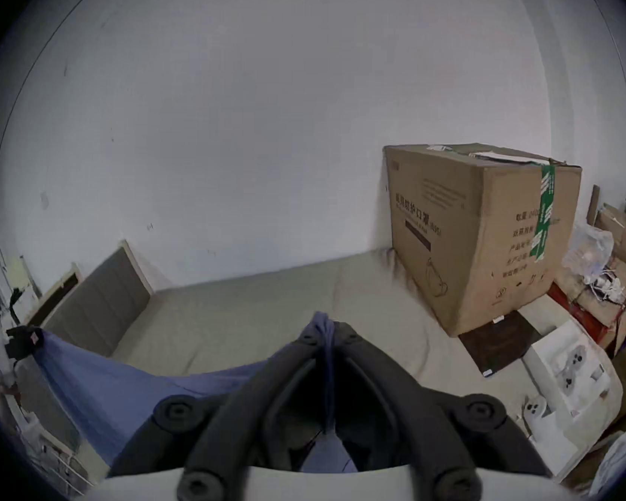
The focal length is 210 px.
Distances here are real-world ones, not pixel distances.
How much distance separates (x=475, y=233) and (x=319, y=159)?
675 millimetres

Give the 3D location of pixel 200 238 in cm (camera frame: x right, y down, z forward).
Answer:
(-57.9, -5.3, 100.0)

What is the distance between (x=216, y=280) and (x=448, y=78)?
1.585m

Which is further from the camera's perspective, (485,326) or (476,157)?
(485,326)

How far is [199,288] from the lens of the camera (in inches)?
42.28

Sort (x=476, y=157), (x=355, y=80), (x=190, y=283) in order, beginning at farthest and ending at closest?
(x=190, y=283) → (x=355, y=80) → (x=476, y=157)

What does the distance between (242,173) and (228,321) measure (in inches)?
24.89

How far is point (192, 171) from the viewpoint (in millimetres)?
840

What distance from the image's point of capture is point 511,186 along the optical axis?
299 mm

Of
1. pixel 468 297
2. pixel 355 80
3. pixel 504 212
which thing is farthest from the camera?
pixel 355 80

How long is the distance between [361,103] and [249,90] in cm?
47.3

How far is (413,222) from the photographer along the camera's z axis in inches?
27.88

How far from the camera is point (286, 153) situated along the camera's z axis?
0.829 m

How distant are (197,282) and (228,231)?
406 millimetres

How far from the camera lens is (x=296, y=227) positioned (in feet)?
3.245

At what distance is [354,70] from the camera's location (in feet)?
2.121

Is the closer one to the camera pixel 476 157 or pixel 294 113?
pixel 476 157

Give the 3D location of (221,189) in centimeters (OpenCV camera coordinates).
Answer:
(-42.1, -27.4, 88.9)

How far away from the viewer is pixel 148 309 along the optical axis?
96.8cm

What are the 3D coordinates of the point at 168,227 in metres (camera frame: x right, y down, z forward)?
(-0.771, -0.110, 0.964)

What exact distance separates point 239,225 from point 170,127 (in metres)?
0.592

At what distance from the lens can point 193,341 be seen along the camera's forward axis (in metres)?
0.729

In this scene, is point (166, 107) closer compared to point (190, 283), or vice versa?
point (166, 107)
